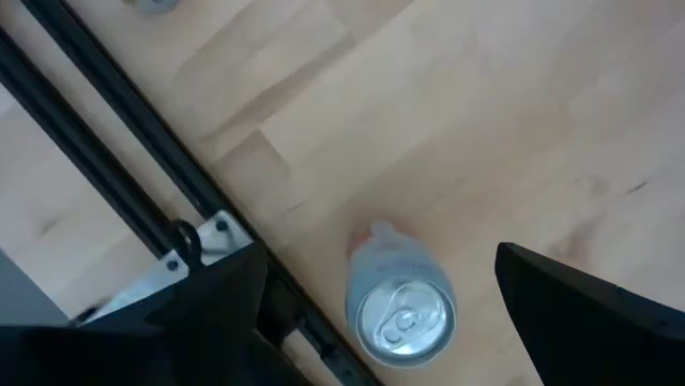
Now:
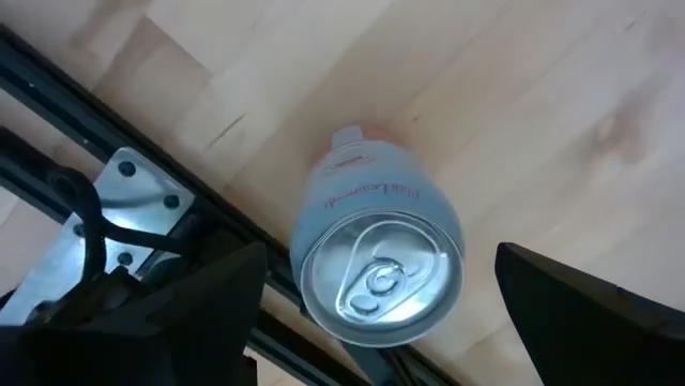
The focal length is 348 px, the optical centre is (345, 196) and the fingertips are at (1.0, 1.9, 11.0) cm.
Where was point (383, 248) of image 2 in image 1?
[408, 301]
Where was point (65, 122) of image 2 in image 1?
[189, 188]
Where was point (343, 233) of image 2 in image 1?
[385, 288]
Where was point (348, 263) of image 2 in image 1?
[386, 308]
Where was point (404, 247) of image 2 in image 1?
[420, 302]
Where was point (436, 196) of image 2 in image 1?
[441, 275]
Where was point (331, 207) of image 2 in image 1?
[378, 271]
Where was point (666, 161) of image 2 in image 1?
[609, 275]
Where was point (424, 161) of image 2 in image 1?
[430, 252]
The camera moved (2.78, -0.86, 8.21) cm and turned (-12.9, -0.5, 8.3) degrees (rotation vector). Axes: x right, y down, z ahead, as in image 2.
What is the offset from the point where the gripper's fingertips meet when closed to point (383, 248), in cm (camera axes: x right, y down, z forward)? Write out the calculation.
In image 1: (408, 301)
Lens distortion: small
With the camera's turn undone = (408, 301) rotated by (12.9, 0.5, -8.3) degrees = (417, 210)
Disparity in y = 210 - 248 = -38 px
Pixels from centre = 210 - 196 = 14 px
Depth = (focal length * move down - pixels from centre * move ahead) / disparity = (348 * (-0.86) - 14 * 8.21) / (-38) = (-299.28 - 114.94) / (-38) = -414.22 / (-38) = 10.9 cm
Right of the camera = (x - centre x) * depth / focal length = (383 - 345) * 10.9 / 348 = 1.2 cm
Down from the camera = (y - centre y) * depth / focal length = (248 - 196) * 10.9 / 348 = 1.6 cm
Offset = (right, down, depth) - fingertips = (1.2, 1.6, 10.9) - (1.0, 1.9, 11.0) = (0.2, -0.3, -0.1) cm
Between the fingers? yes
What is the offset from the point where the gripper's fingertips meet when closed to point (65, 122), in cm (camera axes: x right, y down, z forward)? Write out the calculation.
In image 1: (189, 188)
Lens distortion: small
With the camera's turn undone = (189, 188) rotated by (12.9, 0.5, -8.3) degrees = (184, 132)
Disparity in x = 184 - 65 = 119 px
Pixels from centre = 184 - 345 = -161 px
Depth = (focal length * move right - pixels from centre * move ahead) / disparity = (348 * 2.78 - (-161) * 8.21) / 119 = (967.44 - (-1321.81)) / 119 = 2289.25 / 119 = 19.2 cm
Right of the camera: about -15.7 cm
Down from the camera: about -4.1 cm
Offset = (right, down, depth) - fingertips = (-15.7, -4.1, 19.2) - (1.0, 1.9, 11.0) = (-16.7, -6.0, 8.2) cm
Between the fingers? no
